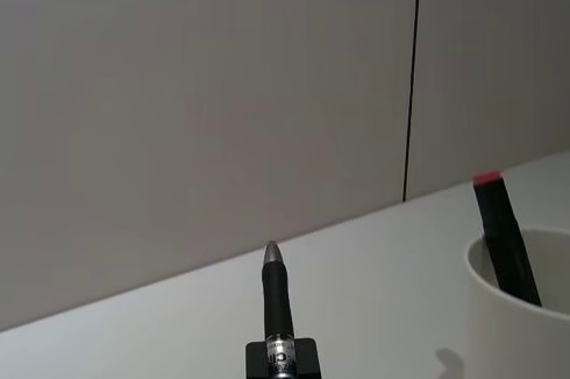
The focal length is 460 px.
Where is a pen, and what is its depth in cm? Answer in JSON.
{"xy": [503, 237], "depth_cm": 23.9}
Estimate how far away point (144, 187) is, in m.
0.401
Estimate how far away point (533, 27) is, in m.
0.589
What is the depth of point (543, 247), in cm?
25.5
